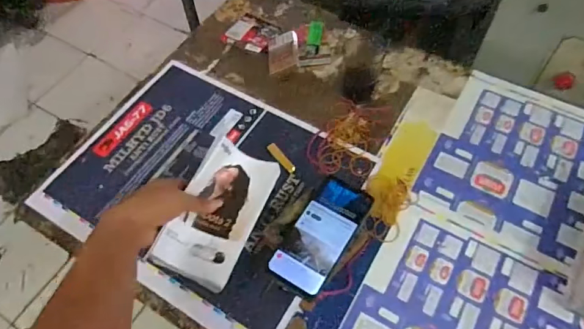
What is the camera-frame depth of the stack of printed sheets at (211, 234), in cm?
56.2
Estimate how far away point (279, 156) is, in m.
0.66
